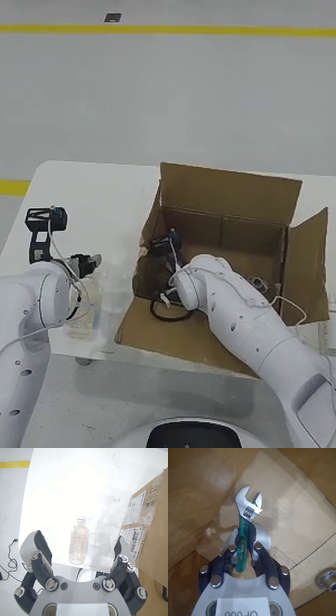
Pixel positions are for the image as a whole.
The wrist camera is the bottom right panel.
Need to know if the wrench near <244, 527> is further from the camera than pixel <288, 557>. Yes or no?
no
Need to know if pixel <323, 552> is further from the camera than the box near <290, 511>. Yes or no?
yes
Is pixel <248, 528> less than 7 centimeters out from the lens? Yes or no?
no
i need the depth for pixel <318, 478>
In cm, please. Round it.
approx. 9 centimeters
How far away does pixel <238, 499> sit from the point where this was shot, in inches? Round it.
approx. 4 inches
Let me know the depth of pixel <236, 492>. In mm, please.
approx. 109 millimeters
